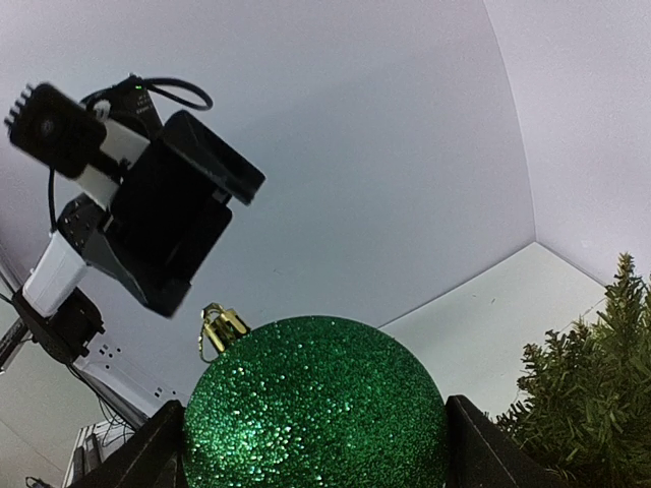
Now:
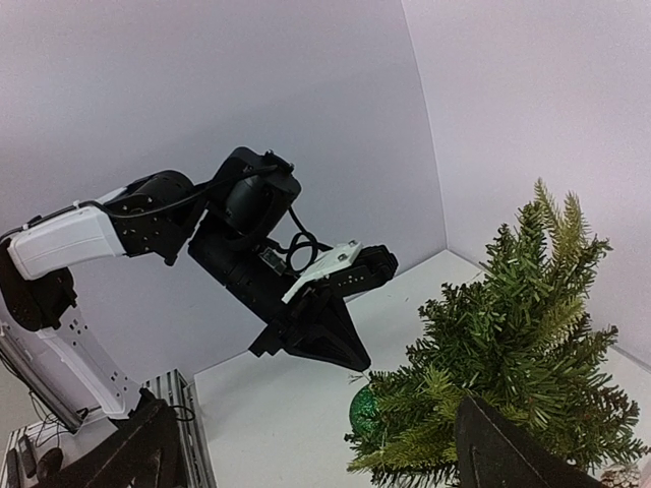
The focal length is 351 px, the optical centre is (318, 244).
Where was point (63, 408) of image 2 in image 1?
[129, 410]
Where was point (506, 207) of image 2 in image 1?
[602, 199]
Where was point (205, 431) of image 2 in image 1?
hidden
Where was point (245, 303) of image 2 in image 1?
moved
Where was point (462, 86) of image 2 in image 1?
[549, 58]
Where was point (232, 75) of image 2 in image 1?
[287, 60]
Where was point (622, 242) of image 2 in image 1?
out of view
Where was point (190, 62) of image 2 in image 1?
[238, 50]
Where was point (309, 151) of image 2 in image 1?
[383, 140]
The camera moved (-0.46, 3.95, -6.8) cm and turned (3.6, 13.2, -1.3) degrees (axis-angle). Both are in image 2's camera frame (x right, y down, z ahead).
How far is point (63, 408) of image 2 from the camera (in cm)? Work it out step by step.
In image 1: (129, 410)
Lens distortion: too large to triangulate
Estimated depth ≈ 59.8 cm
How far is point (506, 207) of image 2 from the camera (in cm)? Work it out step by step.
In image 1: (602, 199)
Lens distortion: too large to triangulate
Estimated depth ≈ 64.5 cm
